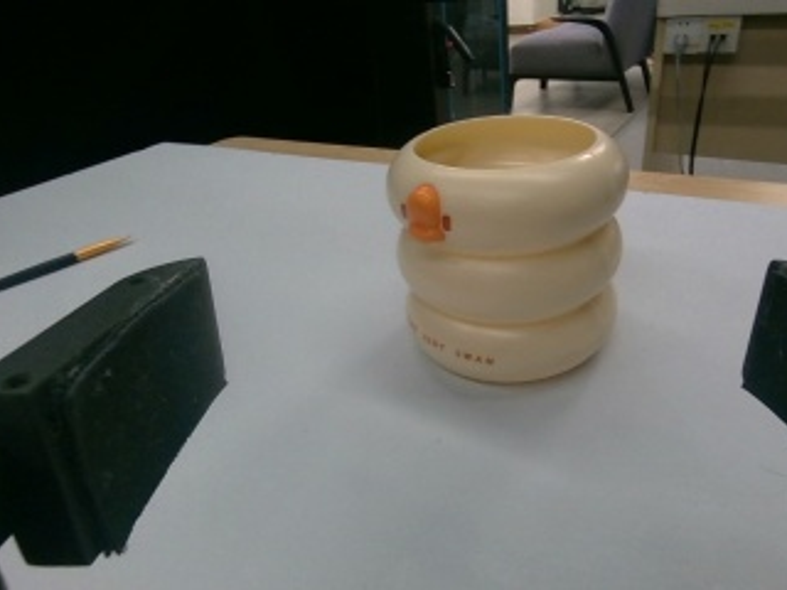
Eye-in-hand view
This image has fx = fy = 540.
Question: What's the actual width across the cup near (507, 247)? [millimetres] Roughly is fine.
Answer: I'd say 95 millimetres.

Question: Depth-wise, which is further back, the office chair near (579, 50) or the pencil near (25, 274)?
Answer: The office chair is the more distant one.

